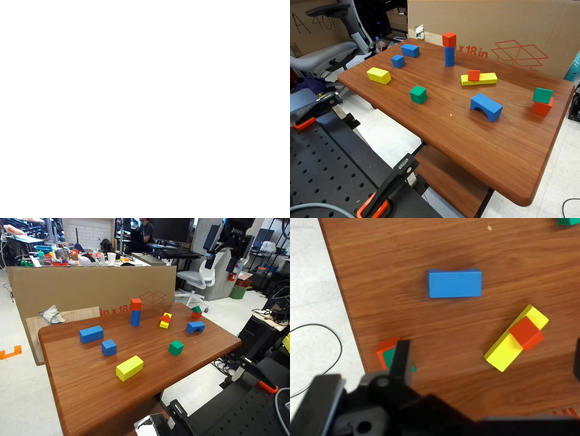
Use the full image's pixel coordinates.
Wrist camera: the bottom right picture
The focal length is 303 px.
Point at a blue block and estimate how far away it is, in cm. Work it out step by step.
Location: (455, 284)
Endpoints: (428, 284), (481, 282)
Span in the image = sqrt((481 - 428)**2 + (284 - 282)**2) = 53 px
True span ~ 6.4 cm
Distance = focal length * true span / span in the image = 303 * 6.4 / 53 = 36.6 cm
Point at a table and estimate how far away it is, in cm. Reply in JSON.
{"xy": [377, 249], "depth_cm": 36.9}
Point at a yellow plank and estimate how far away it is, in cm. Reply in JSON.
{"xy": [503, 355], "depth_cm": 39.9}
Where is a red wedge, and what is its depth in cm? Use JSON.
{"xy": [525, 332], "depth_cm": 37.8}
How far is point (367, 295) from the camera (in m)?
0.384
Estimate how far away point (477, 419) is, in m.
0.446
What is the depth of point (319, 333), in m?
1.195
